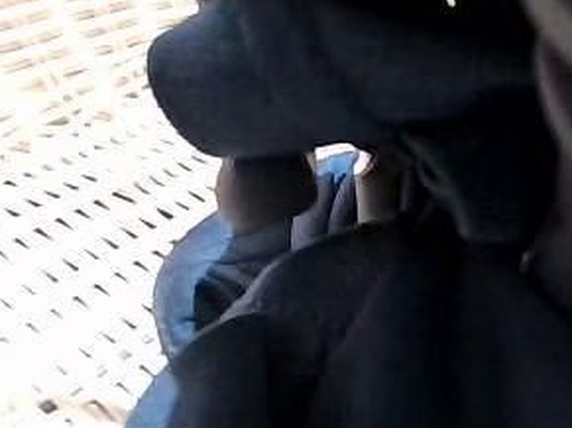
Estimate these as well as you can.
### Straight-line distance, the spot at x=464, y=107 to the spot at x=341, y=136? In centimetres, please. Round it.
2 cm.

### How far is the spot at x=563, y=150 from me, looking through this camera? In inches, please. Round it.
3 in.

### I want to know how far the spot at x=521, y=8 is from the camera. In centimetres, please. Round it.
8 cm.

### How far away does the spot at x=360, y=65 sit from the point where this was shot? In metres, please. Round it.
0.08 m.

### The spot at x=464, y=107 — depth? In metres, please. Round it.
0.08 m.

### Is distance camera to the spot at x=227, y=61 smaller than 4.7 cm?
No.

